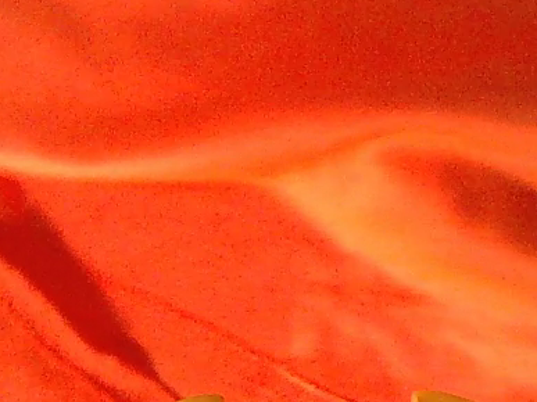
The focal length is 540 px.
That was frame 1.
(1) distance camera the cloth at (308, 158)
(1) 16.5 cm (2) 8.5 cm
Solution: (1)
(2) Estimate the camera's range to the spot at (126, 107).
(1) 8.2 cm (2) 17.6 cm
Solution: (2)
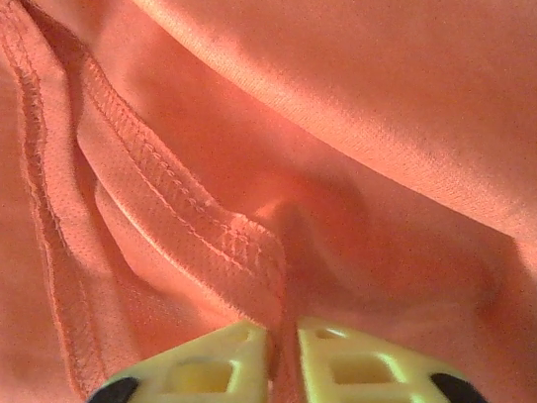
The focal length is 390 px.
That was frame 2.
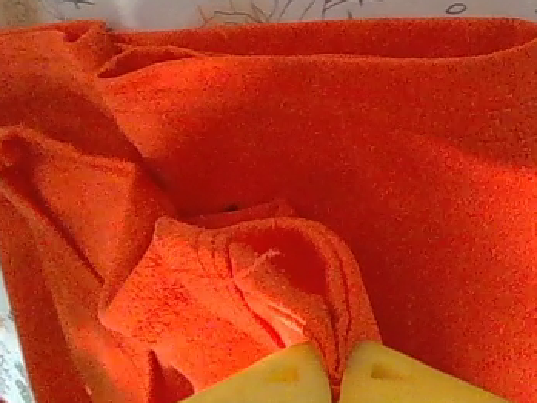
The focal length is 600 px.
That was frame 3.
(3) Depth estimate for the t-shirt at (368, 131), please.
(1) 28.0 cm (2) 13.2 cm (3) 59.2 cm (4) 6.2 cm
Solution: (2)
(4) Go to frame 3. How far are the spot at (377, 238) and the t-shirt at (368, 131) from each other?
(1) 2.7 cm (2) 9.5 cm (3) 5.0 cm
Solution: (1)
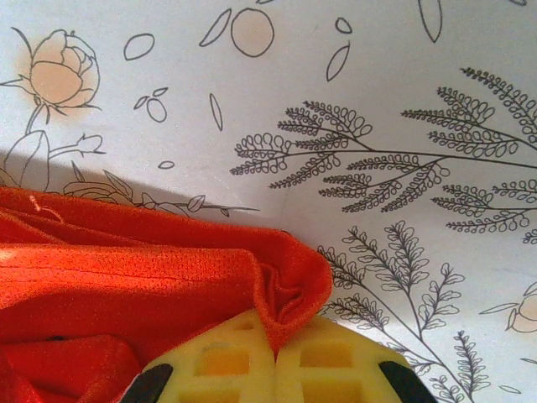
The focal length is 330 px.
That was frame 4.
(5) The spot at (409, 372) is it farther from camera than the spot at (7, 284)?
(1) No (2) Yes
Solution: (1)
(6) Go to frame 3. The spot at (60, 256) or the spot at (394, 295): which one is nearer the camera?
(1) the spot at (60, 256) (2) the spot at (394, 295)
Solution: (2)
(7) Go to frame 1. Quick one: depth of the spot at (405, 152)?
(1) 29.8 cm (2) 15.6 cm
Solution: (2)
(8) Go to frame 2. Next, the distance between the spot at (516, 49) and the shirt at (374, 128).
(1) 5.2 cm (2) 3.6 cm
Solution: (2)
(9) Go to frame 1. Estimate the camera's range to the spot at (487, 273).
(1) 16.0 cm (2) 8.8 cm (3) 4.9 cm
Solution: (1)
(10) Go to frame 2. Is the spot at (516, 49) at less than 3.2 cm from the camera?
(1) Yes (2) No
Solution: (2)
